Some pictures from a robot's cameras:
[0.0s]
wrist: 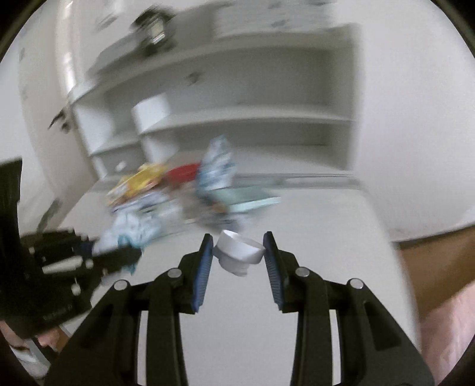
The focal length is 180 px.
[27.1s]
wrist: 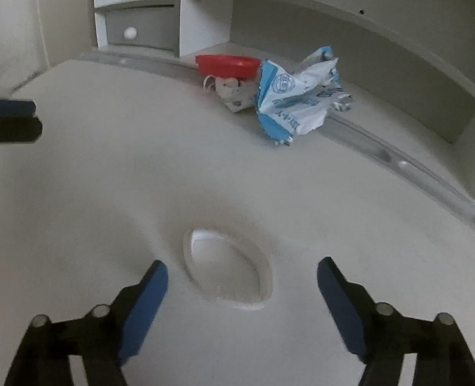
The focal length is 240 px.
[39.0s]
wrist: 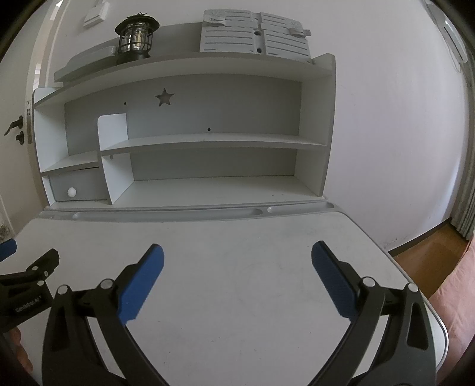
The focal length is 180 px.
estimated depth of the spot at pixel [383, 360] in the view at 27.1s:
4.4 cm
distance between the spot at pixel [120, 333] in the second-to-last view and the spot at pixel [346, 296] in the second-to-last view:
8.0 cm
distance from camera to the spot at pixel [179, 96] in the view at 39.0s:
40.8 cm
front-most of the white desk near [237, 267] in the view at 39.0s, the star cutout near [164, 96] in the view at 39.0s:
the white desk
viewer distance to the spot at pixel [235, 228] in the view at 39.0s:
33.1 cm
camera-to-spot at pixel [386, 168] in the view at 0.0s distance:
52.8 cm
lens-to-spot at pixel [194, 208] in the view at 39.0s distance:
37.4 cm
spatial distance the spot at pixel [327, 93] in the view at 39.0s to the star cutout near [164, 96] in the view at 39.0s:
40.4 cm
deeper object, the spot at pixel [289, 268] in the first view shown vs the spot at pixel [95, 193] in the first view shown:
the spot at pixel [95, 193] in the first view shown
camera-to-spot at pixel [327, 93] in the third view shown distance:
34.3 cm
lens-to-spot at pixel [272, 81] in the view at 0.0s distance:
42.9 cm
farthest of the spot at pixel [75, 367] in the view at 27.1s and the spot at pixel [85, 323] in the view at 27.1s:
the spot at pixel [75, 367] in the view at 27.1s
